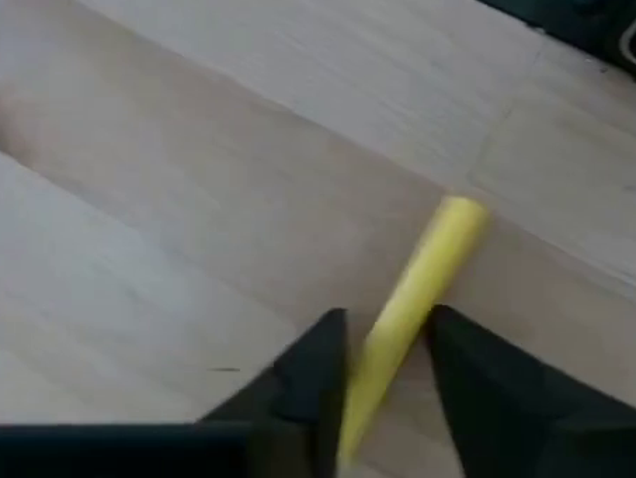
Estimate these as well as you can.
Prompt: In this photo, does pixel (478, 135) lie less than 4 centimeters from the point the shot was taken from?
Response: no

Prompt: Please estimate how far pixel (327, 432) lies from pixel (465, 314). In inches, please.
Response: 2

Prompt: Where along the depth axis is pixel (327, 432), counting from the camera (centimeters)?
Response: 7

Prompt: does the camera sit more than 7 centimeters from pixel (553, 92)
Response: yes

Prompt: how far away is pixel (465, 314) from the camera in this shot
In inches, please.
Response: 4

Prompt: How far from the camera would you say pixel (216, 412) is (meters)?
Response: 0.06

